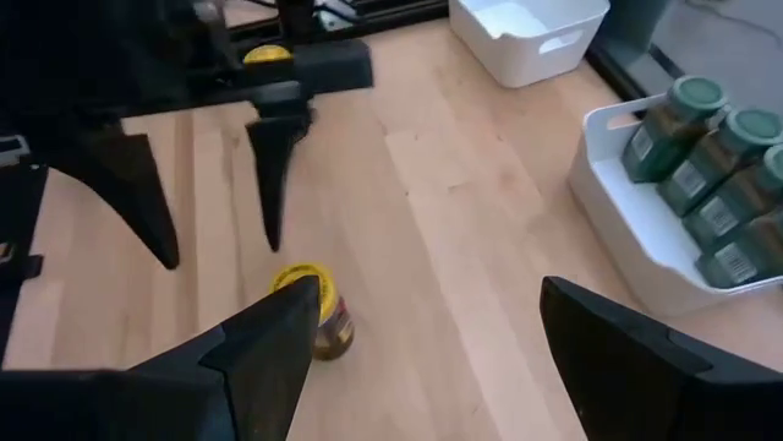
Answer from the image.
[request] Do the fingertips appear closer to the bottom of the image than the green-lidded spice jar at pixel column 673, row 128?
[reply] Yes.
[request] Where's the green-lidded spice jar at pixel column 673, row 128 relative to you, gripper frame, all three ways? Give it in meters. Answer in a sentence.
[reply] In the tool frame, the green-lidded spice jar at pixel column 673, row 128 is offset from the fingertips by 0.25 metres right, 0.01 metres up and 0.27 metres forward.
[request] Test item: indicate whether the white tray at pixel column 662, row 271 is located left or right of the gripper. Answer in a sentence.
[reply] Relative to the gripper, the white tray at pixel column 662, row 271 is on the right.
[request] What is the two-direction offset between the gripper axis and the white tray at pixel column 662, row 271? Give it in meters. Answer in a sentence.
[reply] Aligning the claw with the white tray at pixel column 662, row 271 in gripper coordinates takes 0.21 metres right and 0.09 metres down.
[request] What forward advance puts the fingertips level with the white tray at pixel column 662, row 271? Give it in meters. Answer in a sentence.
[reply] Along the gripper's pointing direction, the white tray at pixel column 662, row 271 lies ahead of the fingertips by 0.19 metres.
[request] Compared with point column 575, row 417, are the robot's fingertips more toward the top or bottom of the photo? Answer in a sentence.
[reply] The robot's fingertips are nearer the top of the photo than point column 575, row 417.
